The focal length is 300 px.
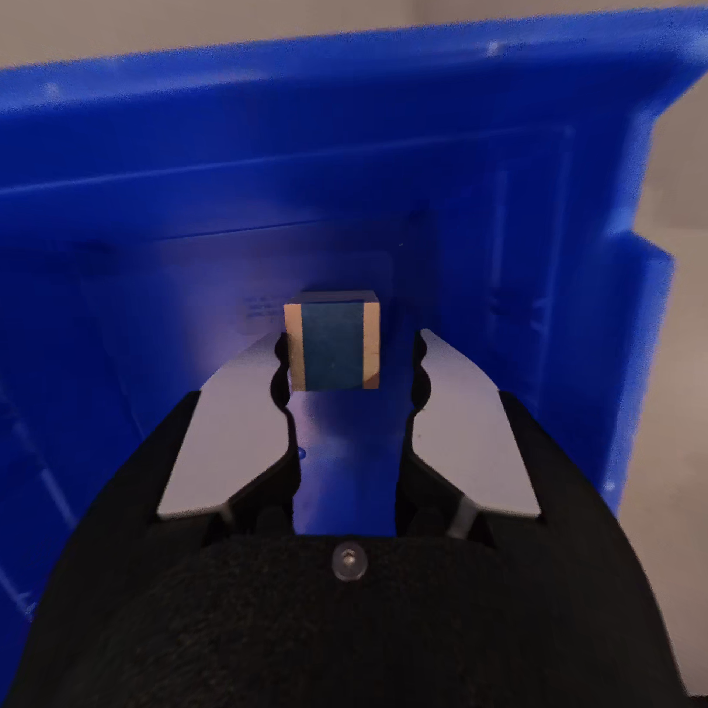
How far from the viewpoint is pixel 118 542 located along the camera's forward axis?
0.06 meters

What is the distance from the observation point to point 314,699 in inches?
1.44

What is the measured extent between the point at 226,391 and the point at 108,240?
104mm

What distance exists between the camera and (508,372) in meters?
0.10

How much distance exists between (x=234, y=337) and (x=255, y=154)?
0.11 metres

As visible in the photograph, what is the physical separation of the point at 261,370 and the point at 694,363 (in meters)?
0.24

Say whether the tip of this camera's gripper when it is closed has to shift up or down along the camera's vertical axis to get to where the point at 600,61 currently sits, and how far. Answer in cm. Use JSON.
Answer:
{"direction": "up", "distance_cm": 3.7}

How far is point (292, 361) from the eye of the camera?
12.5cm

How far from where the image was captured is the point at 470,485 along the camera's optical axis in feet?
0.21

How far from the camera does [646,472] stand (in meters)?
0.20

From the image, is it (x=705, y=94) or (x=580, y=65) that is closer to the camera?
(x=580, y=65)

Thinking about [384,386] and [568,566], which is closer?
[568,566]

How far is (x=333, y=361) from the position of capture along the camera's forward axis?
0.13 m

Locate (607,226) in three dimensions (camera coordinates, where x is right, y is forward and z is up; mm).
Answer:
(54, 63, 27)

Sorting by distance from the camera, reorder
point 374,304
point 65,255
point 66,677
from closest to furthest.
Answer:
point 66,677 < point 374,304 < point 65,255

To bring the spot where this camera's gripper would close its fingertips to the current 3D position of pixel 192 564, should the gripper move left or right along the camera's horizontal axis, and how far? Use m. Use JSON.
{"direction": "left", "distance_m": 0.025}

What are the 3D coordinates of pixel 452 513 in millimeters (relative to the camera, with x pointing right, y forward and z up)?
(22, 65, -35)

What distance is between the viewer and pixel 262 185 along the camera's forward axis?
0.285 feet

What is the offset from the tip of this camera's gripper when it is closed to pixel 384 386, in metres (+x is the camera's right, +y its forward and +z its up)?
(0.019, 0.030, -0.029)

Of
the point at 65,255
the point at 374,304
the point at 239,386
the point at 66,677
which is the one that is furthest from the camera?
the point at 65,255

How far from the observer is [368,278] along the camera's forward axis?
15.3 centimetres

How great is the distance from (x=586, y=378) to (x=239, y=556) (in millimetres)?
84

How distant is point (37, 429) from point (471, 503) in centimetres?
17.2

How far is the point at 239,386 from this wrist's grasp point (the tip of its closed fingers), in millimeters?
64

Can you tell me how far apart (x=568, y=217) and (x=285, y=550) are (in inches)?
3.72

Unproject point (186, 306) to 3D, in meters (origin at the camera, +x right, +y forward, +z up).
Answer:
(-0.088, 0.156, 0.025)

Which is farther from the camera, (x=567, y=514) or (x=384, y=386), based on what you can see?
(x=384, y=386)
